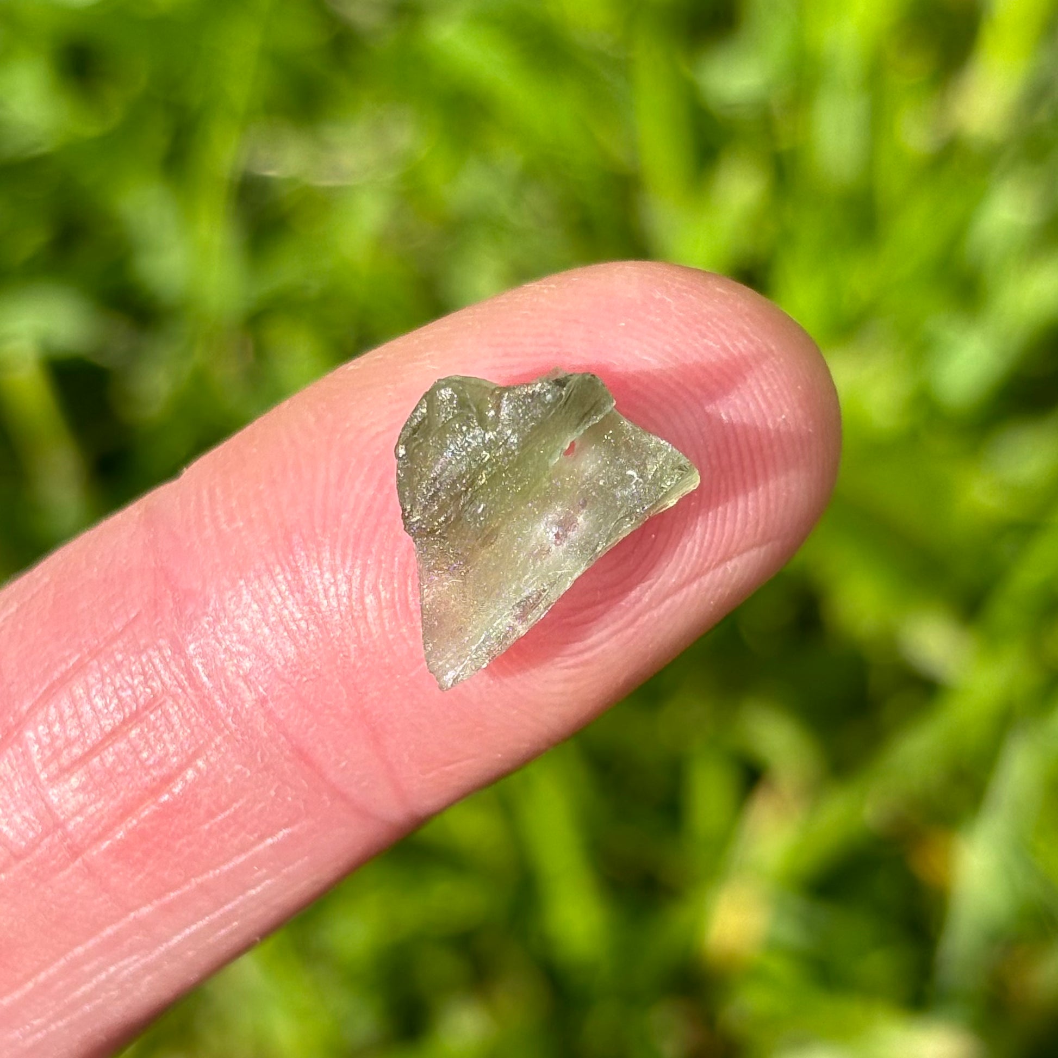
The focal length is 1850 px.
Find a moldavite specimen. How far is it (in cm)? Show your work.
Pixel: (517, 504)
Edge pixels: (422, 637), (609, 392)
Apparent size = √((609 − 422)² + (637 − 392)²) = 308 px
True size ≈ 1.2 cm
Depth = focal length × true size ÷ apparent size = 1850 × 1.2 ÷ 308 = 7.2 cm
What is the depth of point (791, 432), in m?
0.07
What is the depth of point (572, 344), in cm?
7.2
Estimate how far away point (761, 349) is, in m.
0.07
